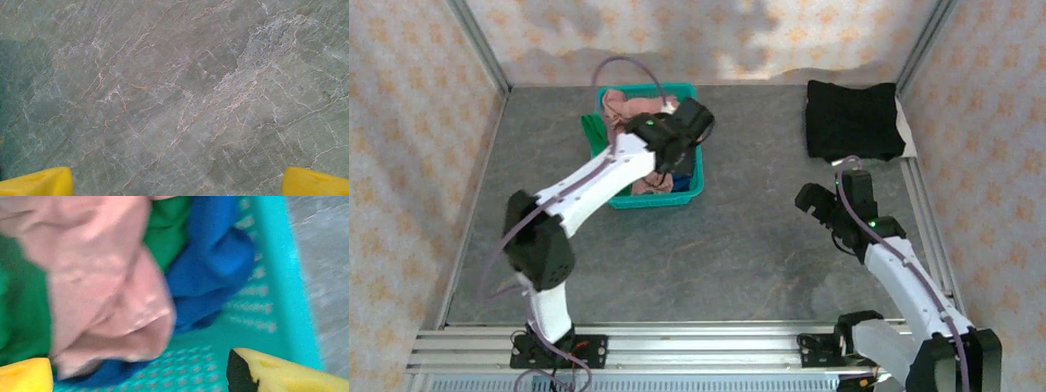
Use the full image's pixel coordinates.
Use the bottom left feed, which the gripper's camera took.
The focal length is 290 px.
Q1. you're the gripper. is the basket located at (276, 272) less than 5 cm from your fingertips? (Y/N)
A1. N

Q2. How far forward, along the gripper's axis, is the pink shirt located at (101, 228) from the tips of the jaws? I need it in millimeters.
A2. 102 mm

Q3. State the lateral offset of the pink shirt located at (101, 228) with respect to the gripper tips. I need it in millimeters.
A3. 24 mm to the left

